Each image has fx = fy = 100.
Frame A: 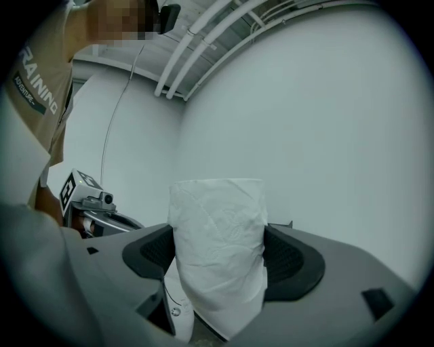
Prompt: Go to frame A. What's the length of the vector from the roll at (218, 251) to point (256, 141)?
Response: 445 millimetres.

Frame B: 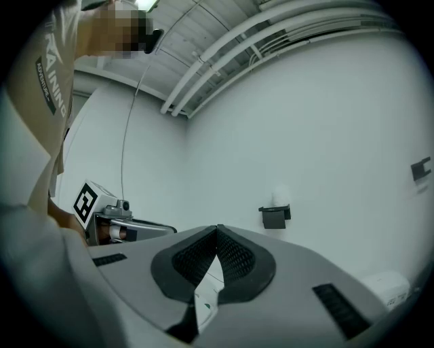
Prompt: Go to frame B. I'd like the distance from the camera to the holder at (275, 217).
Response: 508 millimetres.

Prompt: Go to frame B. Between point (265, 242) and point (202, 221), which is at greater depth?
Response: Point (202, 221).

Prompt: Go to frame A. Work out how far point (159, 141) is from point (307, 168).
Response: 1373 millimetres.

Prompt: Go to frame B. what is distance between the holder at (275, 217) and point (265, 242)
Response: 563 millimetres.

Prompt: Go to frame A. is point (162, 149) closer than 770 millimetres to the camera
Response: Nope.

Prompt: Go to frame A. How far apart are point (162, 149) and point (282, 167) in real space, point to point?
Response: 1242 millimetres.

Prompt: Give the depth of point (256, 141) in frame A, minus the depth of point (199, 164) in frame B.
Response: -810 millimetres.

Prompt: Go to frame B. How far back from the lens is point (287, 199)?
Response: 558 millimetres.

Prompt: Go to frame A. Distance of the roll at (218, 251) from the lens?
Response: 57 millimetres.

